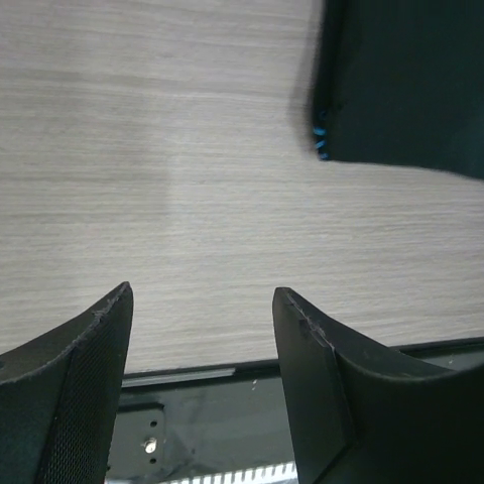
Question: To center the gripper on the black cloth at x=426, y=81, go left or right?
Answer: Right

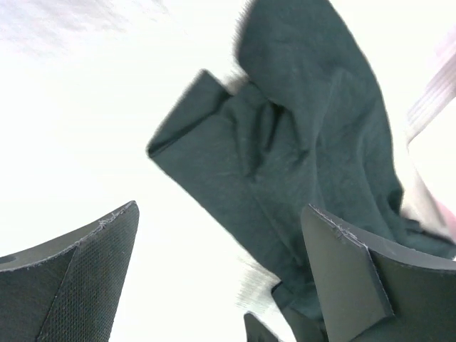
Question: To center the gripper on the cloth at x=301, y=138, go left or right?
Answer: Right

